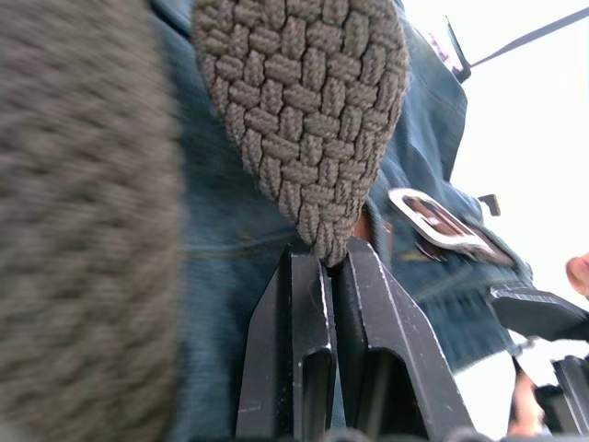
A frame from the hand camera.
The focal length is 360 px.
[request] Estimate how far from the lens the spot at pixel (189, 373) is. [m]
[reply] It's 0.070 m away.
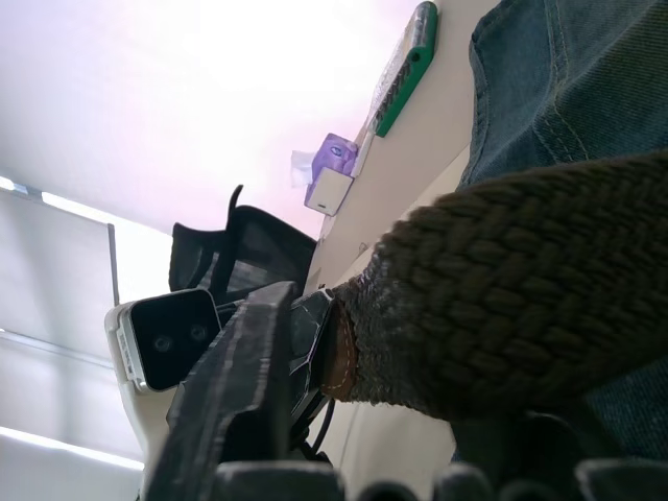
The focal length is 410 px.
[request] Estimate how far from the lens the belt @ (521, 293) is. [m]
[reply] It's 0.062 m away.
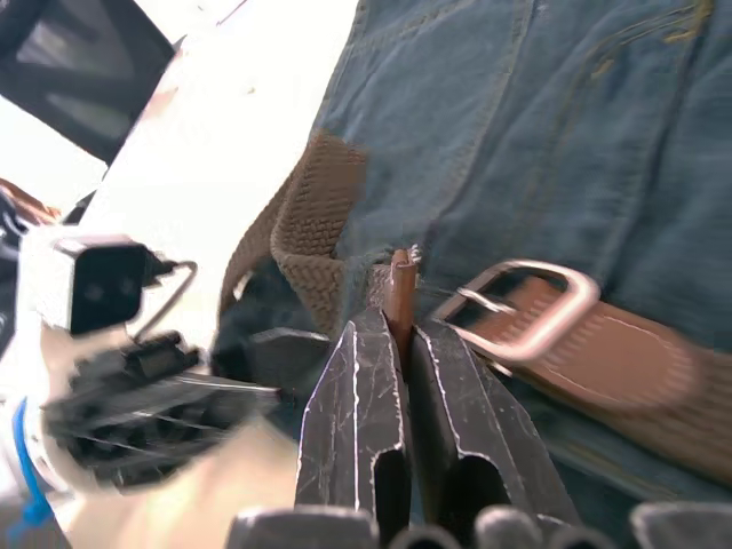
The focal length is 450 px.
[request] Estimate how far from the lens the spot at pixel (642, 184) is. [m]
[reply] It's 0.148 m away.
